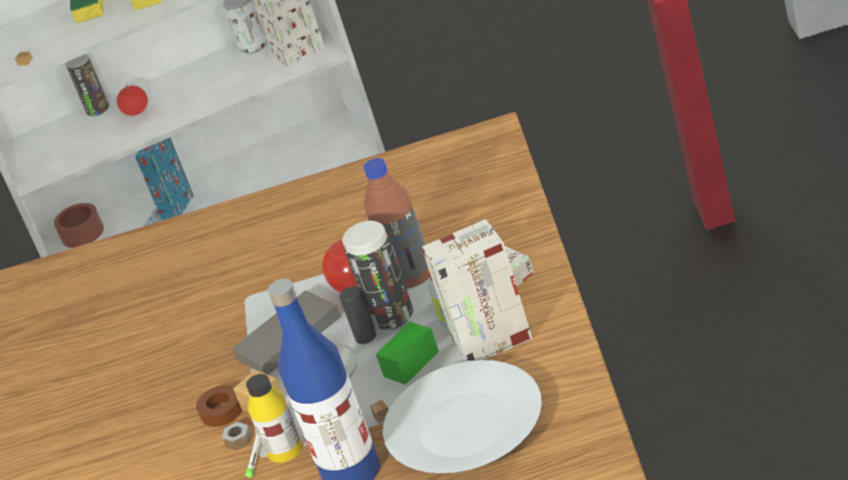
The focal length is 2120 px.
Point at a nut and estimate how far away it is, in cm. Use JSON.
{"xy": [236, 436], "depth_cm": 273.1}
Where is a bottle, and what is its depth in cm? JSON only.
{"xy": [272, 420], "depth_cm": 265.3}
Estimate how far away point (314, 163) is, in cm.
467.6
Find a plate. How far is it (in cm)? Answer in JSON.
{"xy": [462, 416], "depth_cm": 266.7}
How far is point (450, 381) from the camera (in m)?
2.713
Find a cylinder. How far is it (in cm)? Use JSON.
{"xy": [357, 315], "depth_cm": 281.0}
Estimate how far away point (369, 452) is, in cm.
260.7
